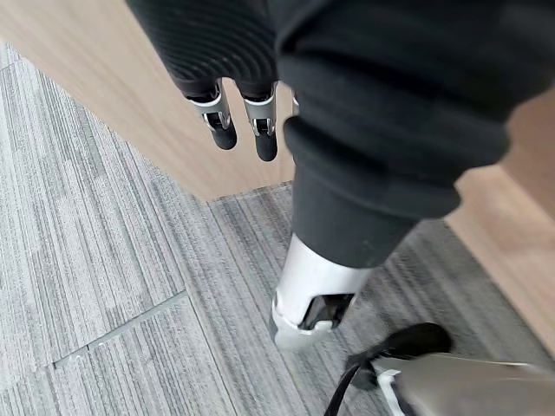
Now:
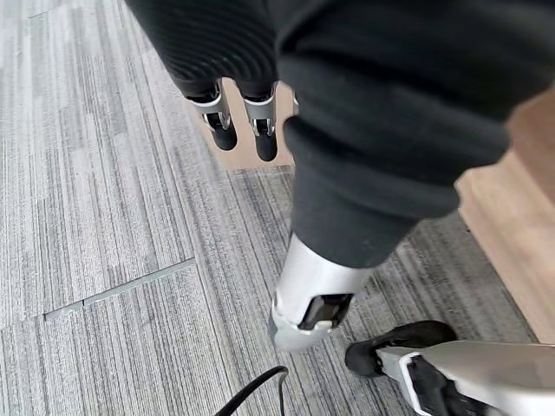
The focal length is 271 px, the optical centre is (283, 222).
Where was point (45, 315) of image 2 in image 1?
[54, 363]
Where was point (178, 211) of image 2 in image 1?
[164, 246]
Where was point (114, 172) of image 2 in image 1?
[99, 216]
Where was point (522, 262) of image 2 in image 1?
[503, 255]
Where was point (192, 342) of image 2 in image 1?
[194, 374]
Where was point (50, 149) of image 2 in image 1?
[36, 201]
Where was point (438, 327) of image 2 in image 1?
[430, 329]
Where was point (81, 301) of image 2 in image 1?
[86, 346]
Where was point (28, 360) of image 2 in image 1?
[45, 408]
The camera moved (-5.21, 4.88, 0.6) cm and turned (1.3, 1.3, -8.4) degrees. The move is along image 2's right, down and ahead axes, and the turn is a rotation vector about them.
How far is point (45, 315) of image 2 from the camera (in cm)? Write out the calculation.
Same point in image 1: (54, 363)
Lens distortion: small
Corrected for the turn = (54, 363) rotated by (-1.3, -1.3, 8.4) degrees = (21, 337)
Parallax in x = 21 − 45 = -24 px
Pixels from centre = 21 − 283 = -262 px
Depth = (focal length × move right − pixels from centre × move ahead) ÷ parallax = (271 × (-5.21) − (-262) × 0.6) ÷ (-24) = (-1411.91 − (-157.2)) ÷ (-24) = -1254.71 ÷ (-24) = 52.3 cm
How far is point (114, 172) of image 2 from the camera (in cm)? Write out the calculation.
Same point in image 1: (99, 216)
Lens distortion: small
Corrected for the turn = (99, 216) rotated by (-1.3, -1.3, 8.4) degrees = (93, 194)
Parallax in y = 194 − 172 = 22 px
Pixels from centre = 194 − 222 = -28 px
Depth = (focal length × move down − pixels from centre × move ahead) ÷ parallax = (271 × 4.88 − (-28) × 0.6) ÷ 22 = (1322.48 − (-16.8)) ÷ 22 = 1339.28 ÷ 22 = 60.9 cm
